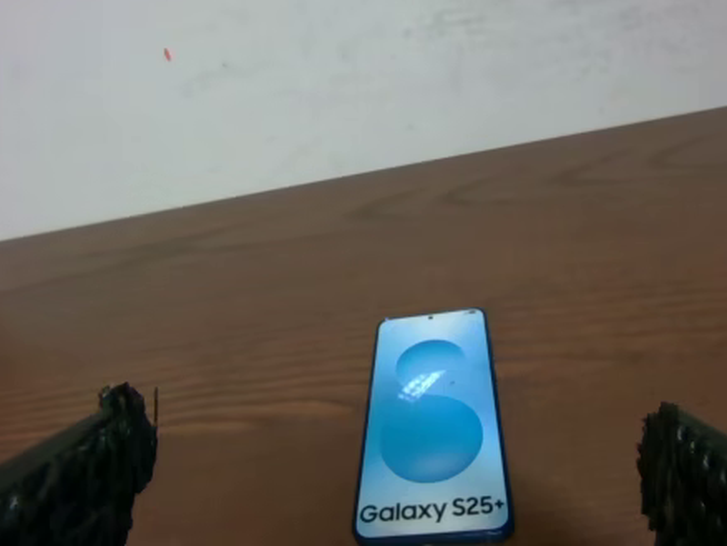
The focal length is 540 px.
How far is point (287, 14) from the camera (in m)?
0.530
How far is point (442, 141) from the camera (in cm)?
59.9
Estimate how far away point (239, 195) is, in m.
0.622
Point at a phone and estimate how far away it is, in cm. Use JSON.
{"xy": [434, 497], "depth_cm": 25.3}
